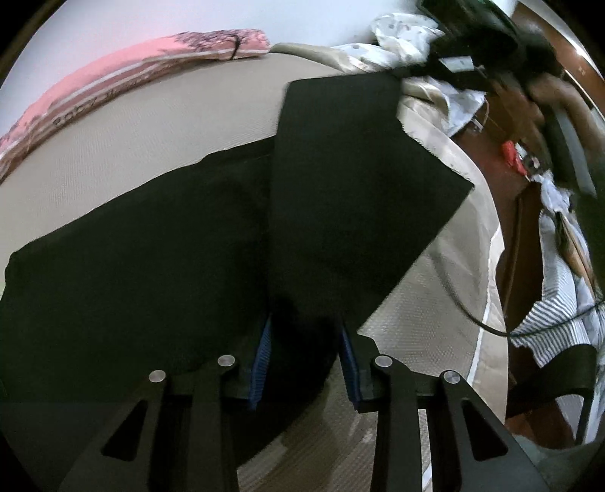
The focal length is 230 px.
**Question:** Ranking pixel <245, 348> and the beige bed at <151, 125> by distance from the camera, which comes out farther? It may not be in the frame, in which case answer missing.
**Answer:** It would be the beige bed at <151, 125>.

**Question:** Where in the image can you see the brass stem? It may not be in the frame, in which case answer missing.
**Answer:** missing

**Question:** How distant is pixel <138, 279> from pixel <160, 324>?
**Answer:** approx 0.037 m

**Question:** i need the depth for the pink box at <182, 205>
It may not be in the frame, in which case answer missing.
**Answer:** missing

